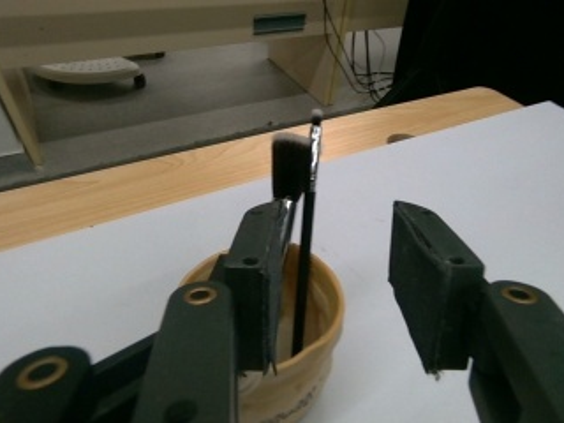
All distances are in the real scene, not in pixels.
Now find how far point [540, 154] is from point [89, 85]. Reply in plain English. Around 177.6 centimeters, point to point.
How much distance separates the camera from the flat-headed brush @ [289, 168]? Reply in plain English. About 18.1 centimeters.
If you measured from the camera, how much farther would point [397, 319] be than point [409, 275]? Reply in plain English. Roughly 16.4 centimeters.
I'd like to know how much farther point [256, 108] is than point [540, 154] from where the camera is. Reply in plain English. The gap is 125.1 centimeters.
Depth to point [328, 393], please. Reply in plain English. That's 21.8 centimeters.
